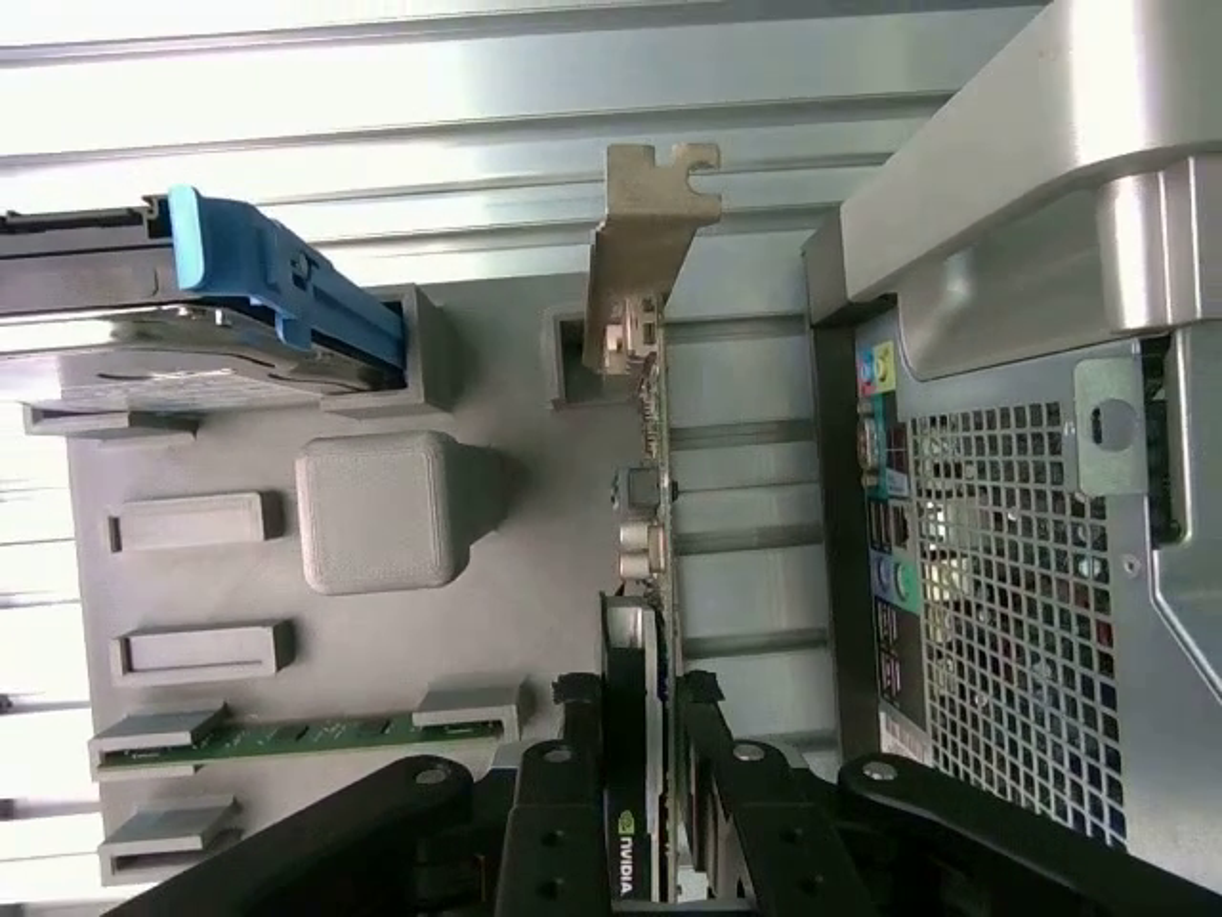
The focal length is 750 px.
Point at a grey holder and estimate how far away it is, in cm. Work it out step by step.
Location: (396, 507)
Edge pixels: (396, 435), (407, 589)
Size in pixels = sqrt((407 - 396)**2 + (589 - 435)**2) = 154 px
Physical size ~ 2.8 cm
Depth = focal length * physical size / size in pixels = 750 * 2.8 / 154 = 13.6 cm
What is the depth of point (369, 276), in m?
0.281
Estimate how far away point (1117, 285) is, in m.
0.128
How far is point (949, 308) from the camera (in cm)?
20.9
